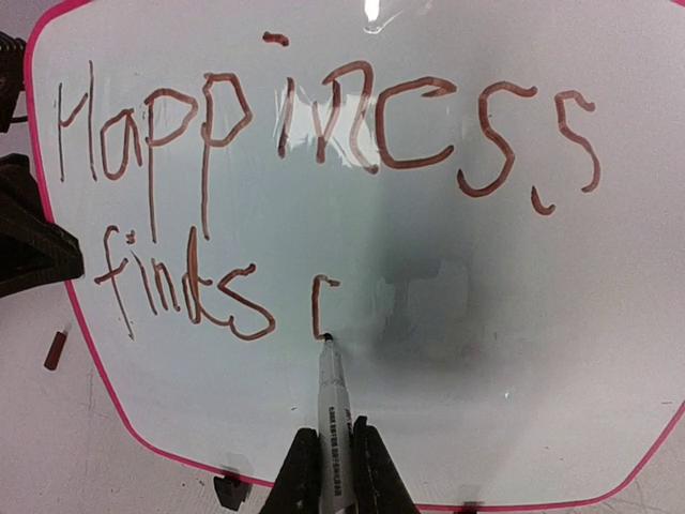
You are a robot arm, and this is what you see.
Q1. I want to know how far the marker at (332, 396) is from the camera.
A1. 105 mm

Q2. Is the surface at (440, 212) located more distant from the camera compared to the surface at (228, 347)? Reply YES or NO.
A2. NO

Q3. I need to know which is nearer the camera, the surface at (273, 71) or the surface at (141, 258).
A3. the surface at (273, 71)

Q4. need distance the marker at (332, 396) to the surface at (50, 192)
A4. 174 mm

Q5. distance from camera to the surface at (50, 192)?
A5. 153 mm

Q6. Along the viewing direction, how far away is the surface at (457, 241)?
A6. 126 mm

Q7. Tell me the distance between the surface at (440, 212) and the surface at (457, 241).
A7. 12 mm

